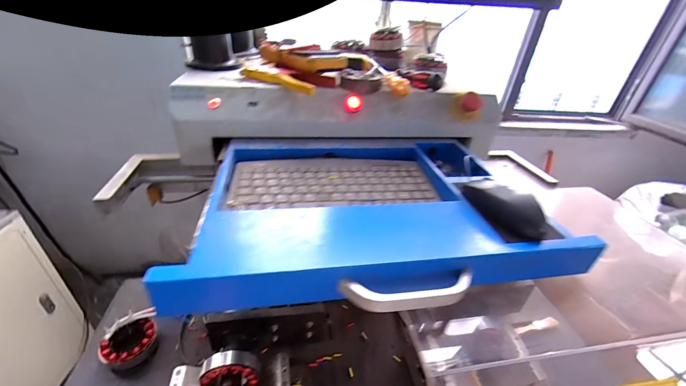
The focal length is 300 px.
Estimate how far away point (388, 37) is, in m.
0.698
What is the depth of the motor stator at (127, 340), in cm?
54.1
